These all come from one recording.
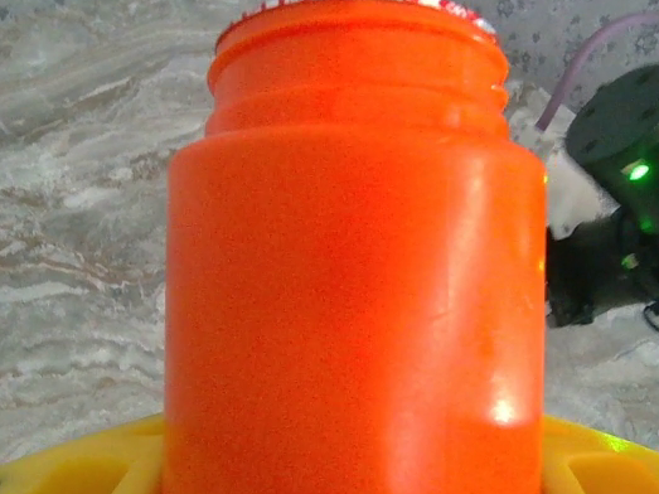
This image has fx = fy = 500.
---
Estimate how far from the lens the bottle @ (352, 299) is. 51 mm
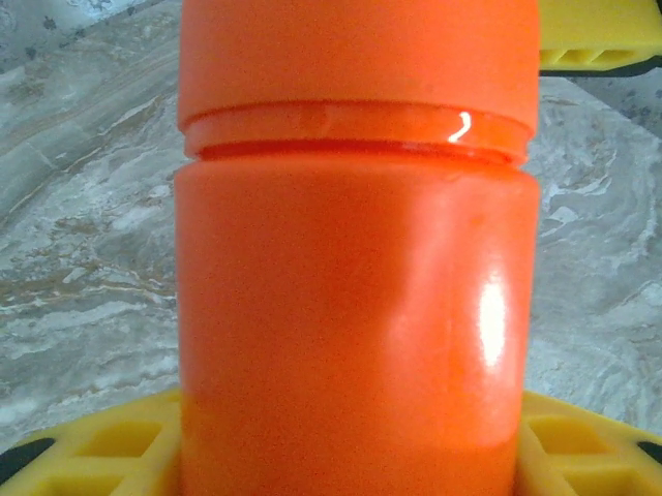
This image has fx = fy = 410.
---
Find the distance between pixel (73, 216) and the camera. 321 mm
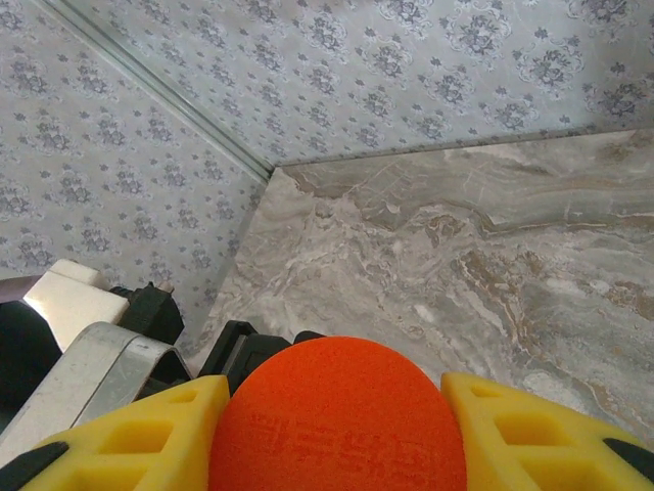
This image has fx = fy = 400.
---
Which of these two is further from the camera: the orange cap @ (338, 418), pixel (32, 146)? Pixel (32, 146)
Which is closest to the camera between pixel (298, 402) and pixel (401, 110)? Pixel (298, 402)
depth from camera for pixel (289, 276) 678 mm
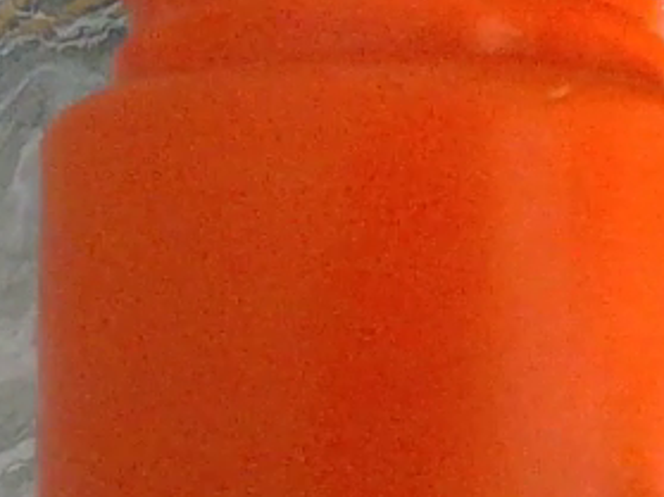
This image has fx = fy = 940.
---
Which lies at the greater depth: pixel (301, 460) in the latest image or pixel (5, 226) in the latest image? Pixel (5, 226) in the latest image
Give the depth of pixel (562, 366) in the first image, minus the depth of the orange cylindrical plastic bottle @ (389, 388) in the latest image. 360 mm
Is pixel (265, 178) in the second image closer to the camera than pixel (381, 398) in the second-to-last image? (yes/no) Yes
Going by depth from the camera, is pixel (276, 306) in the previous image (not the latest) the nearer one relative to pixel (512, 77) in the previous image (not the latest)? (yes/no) No
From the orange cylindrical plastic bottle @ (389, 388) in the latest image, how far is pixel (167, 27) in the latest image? 28 mm
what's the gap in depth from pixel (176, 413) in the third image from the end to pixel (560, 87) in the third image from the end 470 mm
